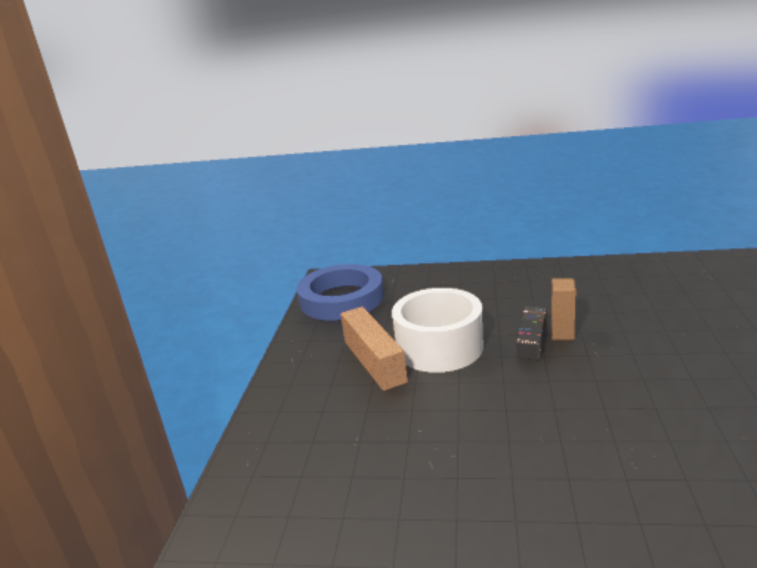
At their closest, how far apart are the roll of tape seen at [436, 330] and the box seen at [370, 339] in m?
0.012

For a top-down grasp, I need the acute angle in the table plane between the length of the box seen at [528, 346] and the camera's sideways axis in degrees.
71

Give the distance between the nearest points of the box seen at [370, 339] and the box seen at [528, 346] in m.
0.116

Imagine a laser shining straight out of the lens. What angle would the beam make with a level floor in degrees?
26

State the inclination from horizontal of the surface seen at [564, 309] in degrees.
90

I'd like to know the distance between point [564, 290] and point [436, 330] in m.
0.139

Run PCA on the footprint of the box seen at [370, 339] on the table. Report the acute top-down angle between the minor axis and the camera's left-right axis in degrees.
20

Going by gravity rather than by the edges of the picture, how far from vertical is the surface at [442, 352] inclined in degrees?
0

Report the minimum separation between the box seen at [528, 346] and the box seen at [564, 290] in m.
0.006

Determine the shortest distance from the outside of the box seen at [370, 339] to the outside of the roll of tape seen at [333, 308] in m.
0.050

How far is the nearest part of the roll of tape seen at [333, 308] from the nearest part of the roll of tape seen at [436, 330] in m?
0.077

